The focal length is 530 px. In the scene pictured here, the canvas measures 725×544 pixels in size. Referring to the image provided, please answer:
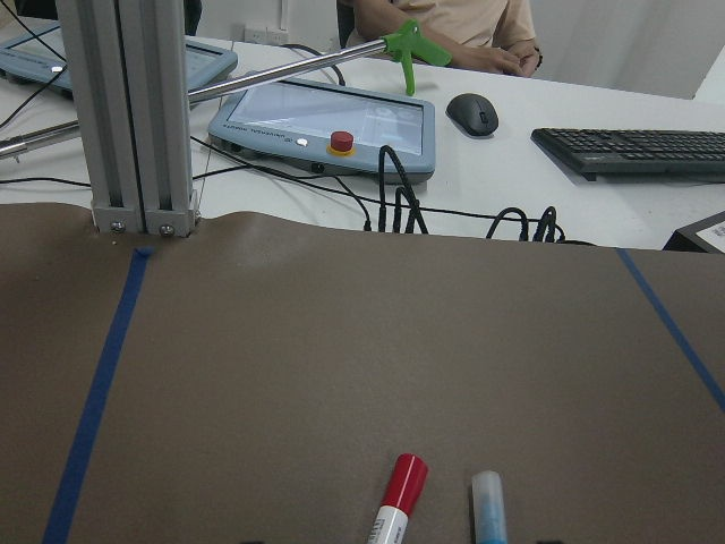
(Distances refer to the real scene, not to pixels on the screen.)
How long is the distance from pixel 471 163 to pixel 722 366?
0.465m

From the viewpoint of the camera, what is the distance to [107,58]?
297 mm

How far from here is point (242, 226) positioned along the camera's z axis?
0.406m

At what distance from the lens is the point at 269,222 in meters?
0.413

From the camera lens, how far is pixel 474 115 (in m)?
0.845

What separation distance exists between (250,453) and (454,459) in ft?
0.368

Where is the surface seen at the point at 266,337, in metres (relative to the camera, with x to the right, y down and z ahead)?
(-0.061, 0.040, 0.337)

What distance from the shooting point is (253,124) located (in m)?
0.697

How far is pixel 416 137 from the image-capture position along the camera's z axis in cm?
74.1

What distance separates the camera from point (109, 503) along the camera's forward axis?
9.72 inches

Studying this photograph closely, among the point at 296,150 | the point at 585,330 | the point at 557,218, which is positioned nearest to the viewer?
the point at 585,330

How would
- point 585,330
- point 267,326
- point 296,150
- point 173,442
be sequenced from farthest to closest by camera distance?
point 296,150 > point 585,330 > point 267,326 > point 173,442

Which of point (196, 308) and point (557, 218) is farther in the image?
point (557, 218)

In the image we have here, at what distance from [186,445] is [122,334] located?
0.088 metres

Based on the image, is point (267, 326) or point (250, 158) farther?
point (250, 158)

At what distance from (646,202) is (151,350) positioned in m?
0.728

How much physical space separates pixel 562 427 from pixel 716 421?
11.5 cm

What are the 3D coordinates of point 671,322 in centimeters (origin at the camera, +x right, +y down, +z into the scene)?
(24.4, 3.8, 41.5)

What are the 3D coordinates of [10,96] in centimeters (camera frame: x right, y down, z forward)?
(-47.7, -24.0, 70.8)

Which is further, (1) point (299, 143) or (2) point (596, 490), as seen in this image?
(1) point (299, 143)

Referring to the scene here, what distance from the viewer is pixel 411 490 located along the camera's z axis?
0.268m

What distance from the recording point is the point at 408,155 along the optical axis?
695mm

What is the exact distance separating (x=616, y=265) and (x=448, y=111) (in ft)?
1.684
